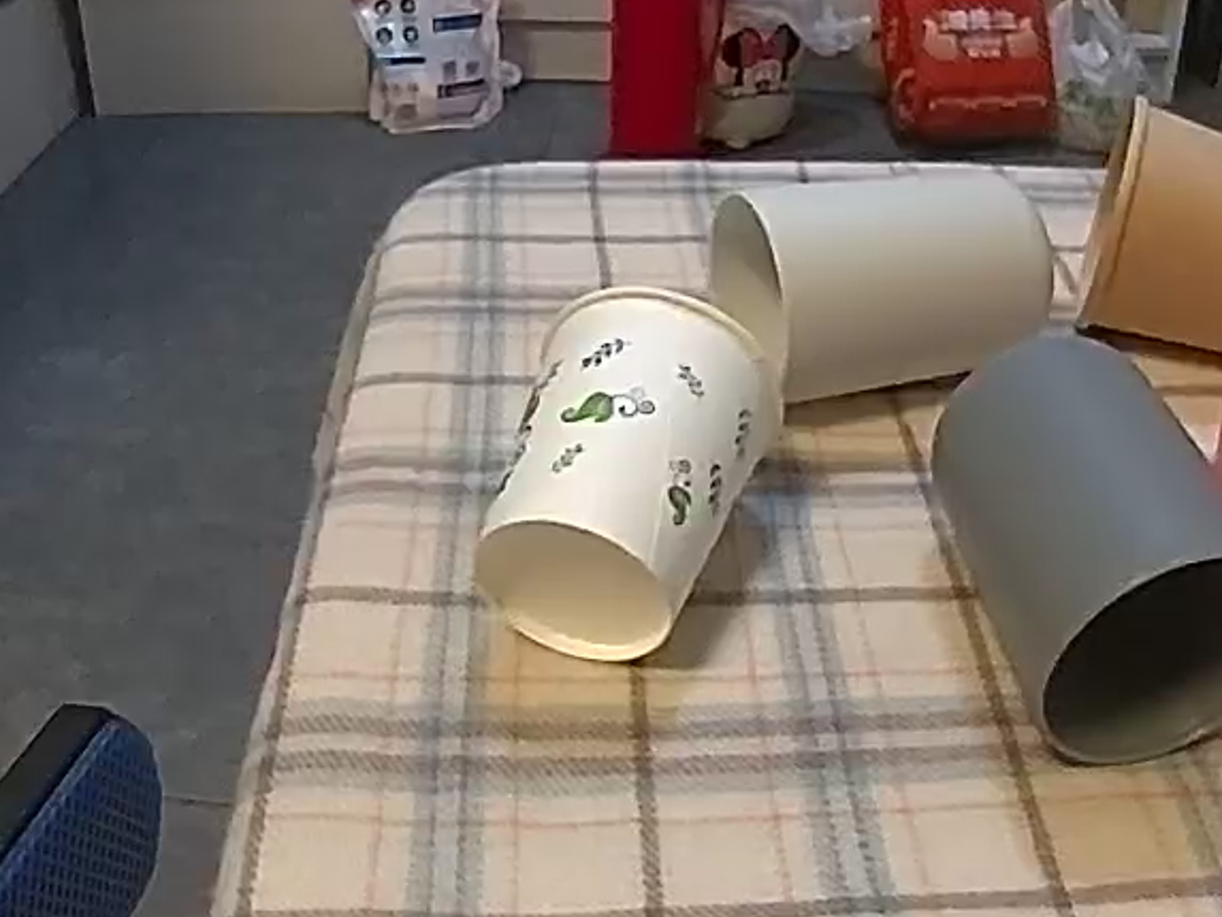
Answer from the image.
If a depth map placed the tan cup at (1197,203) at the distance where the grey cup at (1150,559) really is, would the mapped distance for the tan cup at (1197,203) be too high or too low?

too low

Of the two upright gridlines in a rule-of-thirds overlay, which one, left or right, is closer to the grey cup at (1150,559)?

right

